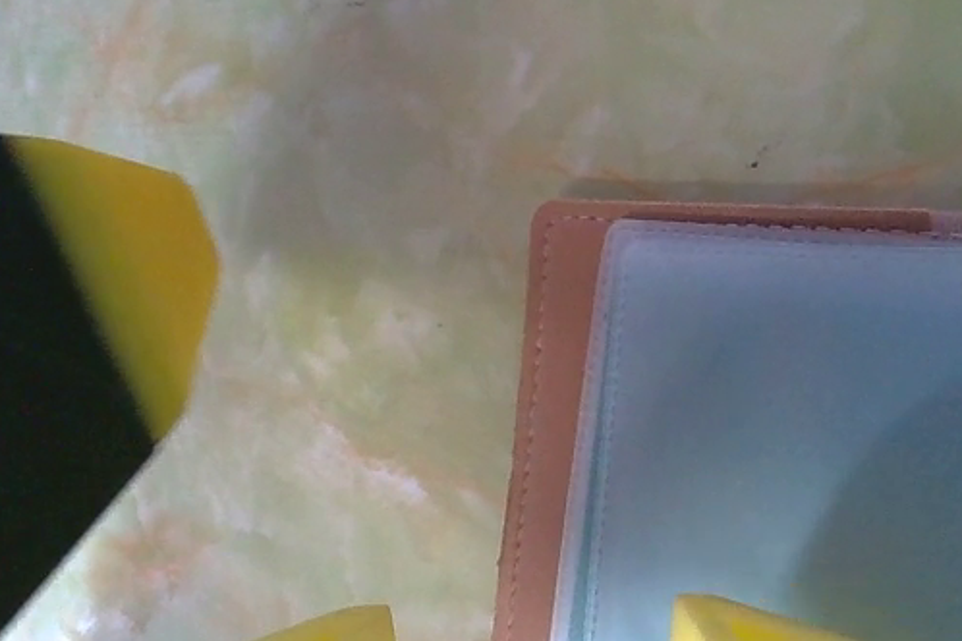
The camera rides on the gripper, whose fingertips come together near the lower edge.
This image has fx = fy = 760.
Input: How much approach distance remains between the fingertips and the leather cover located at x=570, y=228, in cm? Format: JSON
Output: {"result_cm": 5}
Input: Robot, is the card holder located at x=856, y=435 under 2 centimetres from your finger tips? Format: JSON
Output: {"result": false}
